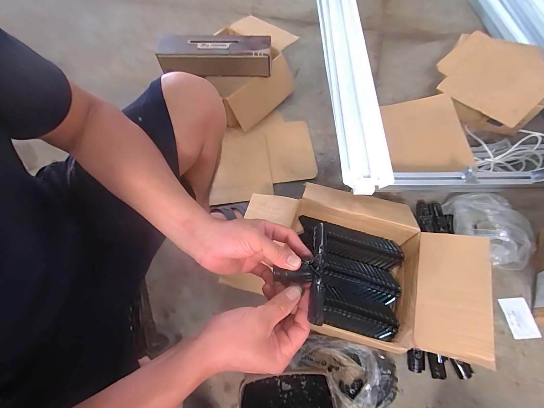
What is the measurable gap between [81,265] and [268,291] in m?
0.304

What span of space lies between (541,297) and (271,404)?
0.745 meters

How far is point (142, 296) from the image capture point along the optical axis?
21.47 inches

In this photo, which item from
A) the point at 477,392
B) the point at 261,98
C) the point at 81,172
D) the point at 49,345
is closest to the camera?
the point at 49,345

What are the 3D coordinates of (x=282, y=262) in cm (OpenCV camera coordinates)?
(1.4, 7.5, 33.4)

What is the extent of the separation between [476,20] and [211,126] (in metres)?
1.543

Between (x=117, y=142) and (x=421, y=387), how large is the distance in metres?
0.817

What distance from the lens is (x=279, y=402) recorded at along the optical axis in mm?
604

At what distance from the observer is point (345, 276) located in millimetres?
709

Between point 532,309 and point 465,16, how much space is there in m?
1.361

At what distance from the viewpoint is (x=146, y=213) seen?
36.9cm

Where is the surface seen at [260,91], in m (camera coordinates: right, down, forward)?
(-0.042, -0.411, 0.961)

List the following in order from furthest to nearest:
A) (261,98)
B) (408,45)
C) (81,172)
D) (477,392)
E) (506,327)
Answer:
(408,45)
(261,98)
(506,327)
(477,392)
(81,172)

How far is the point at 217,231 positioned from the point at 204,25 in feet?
4.941

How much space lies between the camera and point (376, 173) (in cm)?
66.1

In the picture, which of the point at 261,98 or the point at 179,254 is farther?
the point at 261,98

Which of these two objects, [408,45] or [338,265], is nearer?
[338,265]

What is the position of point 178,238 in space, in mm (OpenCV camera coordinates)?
(-126, 46, 352)

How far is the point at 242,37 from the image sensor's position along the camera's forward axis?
0.899 metres

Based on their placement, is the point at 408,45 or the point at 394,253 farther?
the point at 408,45

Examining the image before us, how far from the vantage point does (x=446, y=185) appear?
705 millimetres

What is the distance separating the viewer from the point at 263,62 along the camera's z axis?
0.885 meters

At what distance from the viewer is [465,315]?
550 millimetres
